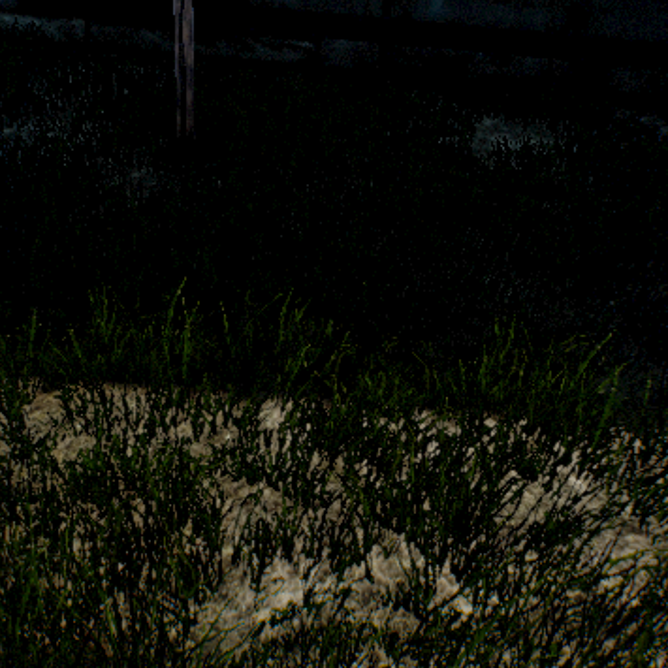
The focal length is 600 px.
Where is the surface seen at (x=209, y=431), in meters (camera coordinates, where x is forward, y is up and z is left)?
(4.13, -0.63, 0.85)

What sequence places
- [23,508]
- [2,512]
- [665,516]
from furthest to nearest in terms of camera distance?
[665,516] > [23,508] > [2,512]

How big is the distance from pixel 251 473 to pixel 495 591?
152cm

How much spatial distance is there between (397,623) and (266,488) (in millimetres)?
1061

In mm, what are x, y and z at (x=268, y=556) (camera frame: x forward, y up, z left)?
(3272, -1103, 351)

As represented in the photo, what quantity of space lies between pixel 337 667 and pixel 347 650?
191 millimetres

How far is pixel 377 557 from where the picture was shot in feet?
12.1

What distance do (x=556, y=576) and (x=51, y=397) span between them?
335 cm

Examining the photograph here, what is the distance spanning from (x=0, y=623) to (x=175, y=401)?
1.50 meters

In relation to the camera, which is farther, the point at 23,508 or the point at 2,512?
the point at 23,508

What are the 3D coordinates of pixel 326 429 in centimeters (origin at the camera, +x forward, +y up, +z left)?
(398, -58, 6)

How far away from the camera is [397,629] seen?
11.2ft

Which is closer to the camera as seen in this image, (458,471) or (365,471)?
(458,471)

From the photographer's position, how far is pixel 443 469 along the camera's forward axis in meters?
3.84

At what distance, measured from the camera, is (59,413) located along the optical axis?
13.7 feet

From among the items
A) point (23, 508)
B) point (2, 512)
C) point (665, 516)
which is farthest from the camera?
point (665, 516)

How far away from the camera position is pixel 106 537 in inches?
138

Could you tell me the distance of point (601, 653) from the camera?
3.37m

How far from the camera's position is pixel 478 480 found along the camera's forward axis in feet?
12.9

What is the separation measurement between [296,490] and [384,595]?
67cm

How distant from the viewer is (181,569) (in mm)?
3288

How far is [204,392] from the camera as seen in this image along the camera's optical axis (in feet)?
14.7

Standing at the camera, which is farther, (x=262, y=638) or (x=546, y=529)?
(x=546, y=529)
